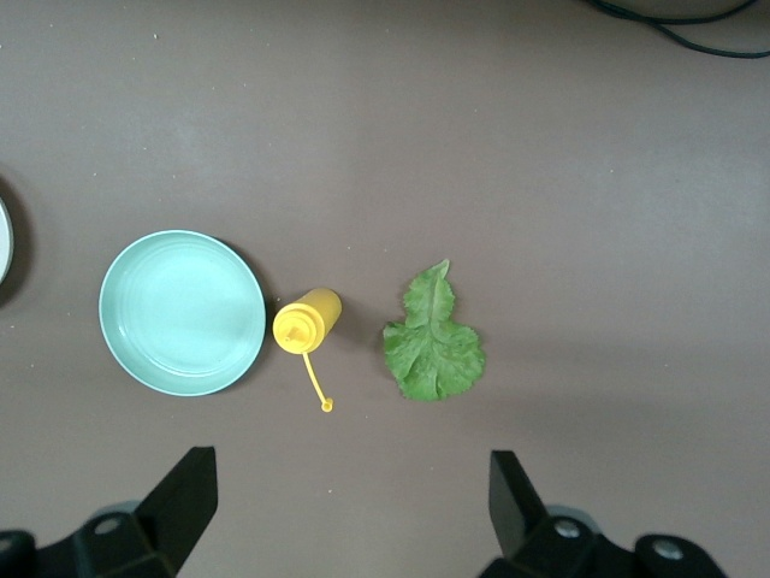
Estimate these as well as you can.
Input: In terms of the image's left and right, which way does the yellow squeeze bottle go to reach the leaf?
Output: right
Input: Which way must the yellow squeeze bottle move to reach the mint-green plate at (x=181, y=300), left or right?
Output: left
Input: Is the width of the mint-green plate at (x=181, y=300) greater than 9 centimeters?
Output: Yes
